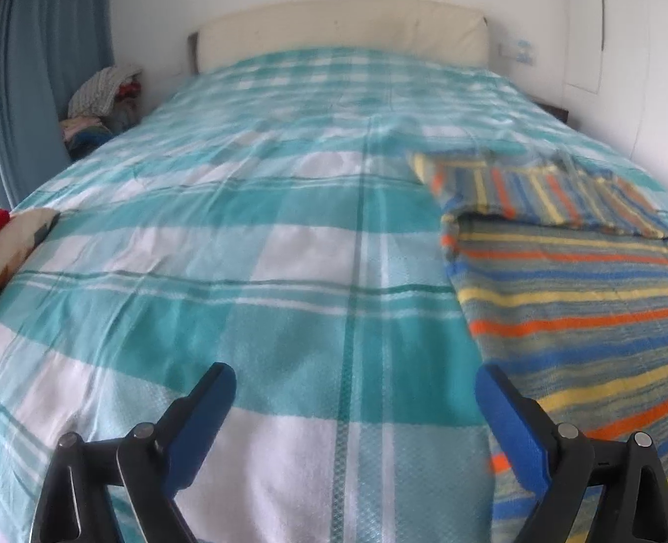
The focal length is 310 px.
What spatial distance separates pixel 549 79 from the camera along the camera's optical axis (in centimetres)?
135.1

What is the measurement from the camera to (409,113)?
0.619m

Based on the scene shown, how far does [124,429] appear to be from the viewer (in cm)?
12.7

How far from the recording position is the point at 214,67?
4.562ft

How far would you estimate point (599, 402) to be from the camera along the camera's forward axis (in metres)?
0.112

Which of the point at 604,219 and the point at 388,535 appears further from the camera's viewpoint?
the point at 604,219

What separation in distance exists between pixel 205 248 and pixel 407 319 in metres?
0.183

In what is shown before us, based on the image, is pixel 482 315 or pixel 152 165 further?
pixel 152 165

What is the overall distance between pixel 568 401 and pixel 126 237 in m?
0.418

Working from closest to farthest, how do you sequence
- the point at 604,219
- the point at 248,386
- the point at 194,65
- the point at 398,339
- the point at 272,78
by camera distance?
1. the point at 248,386
2. the point at 398,339
3. the point at 604,219
4. the point at 272,78
5. the point at 194,65

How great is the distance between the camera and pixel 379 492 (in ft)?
0.353

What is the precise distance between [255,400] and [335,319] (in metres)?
0.071

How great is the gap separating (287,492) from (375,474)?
41mm

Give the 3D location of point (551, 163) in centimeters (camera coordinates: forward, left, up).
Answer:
(35.2, -32.4, 16.7)

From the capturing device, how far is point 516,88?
1121 millimetres

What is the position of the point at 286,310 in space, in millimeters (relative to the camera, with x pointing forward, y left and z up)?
(196, 31, -25)

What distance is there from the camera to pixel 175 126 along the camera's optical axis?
88.0 cm

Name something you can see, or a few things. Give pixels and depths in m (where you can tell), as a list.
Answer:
- striped garment [600, 290]: 0.177 m
- cream padded headboard [343, 27]: 1.213 m
- blue curtain [36, 77]
- patterned cushion [7, 255]
- wide bed [269, 260]: 0.239 m
